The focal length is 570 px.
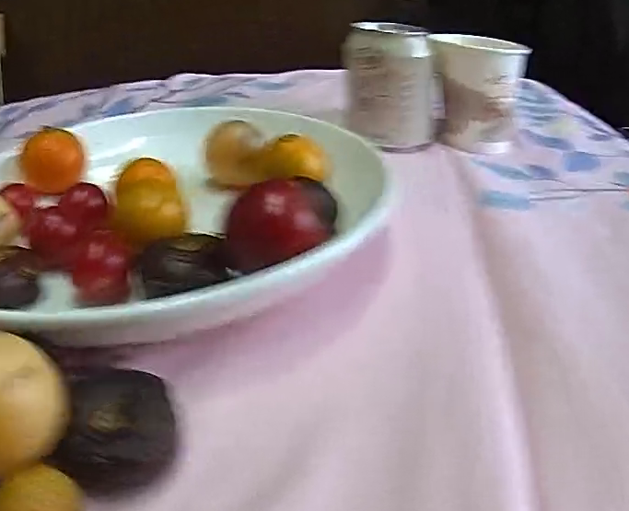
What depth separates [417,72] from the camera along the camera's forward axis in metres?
0.390

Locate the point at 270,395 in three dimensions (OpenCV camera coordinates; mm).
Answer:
(-16, 50, 197)

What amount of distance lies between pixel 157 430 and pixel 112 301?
8.6 centimetres

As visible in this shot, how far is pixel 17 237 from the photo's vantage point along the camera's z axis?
0.834 ft

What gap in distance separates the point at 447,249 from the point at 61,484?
0.714 ft

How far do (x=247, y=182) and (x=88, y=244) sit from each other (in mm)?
120

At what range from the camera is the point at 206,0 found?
1.071 metres

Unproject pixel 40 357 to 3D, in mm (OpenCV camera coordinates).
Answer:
(-75, 26, 140)

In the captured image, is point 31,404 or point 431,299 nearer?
point 31,404

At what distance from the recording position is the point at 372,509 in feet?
0.508

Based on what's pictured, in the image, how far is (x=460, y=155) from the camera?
1.350 ft

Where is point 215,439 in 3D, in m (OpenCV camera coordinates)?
(-0.033, 0.061, 0.178)

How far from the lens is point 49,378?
0.457 feet

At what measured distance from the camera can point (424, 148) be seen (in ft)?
1.391

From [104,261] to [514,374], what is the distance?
168 mm

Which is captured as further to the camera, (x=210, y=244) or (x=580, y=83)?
(x=580, y=83)

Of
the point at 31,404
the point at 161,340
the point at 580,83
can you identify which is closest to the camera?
the point at 31,404

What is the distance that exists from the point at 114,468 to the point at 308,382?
81 millimetres

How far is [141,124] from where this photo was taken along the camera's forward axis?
387 millimetres

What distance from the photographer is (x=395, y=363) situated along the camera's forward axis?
0.214 m

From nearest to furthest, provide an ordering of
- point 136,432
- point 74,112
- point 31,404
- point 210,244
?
1. point 31,404
2. point 136,432
3. point 210,244
4. point 74,112

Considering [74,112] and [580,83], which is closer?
[74,112]

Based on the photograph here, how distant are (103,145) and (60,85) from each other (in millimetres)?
882
